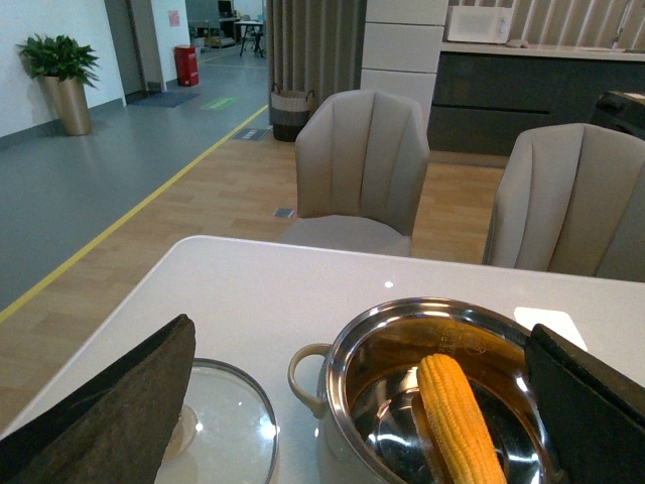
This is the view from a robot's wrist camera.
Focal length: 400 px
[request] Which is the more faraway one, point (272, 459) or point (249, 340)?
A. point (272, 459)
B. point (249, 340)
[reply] B
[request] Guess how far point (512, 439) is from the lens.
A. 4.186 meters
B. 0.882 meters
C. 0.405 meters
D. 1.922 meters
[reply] C
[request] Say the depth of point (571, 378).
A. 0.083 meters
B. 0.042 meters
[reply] A
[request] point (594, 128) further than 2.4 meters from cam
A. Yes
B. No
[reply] B
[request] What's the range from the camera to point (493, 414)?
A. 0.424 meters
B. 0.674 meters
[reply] A
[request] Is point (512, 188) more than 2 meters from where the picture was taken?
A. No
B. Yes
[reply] A
